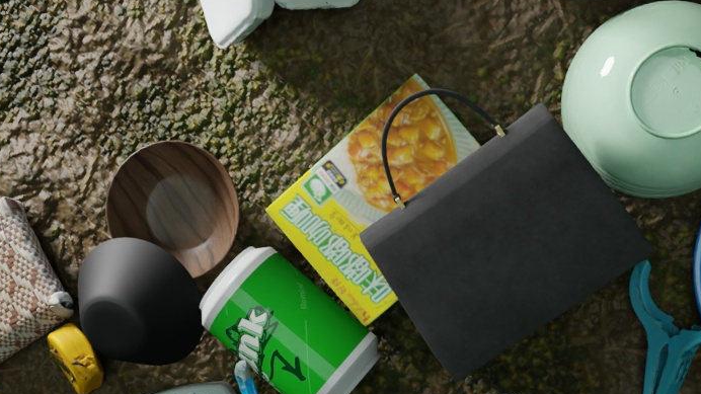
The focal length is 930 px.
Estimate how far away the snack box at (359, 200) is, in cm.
76.9
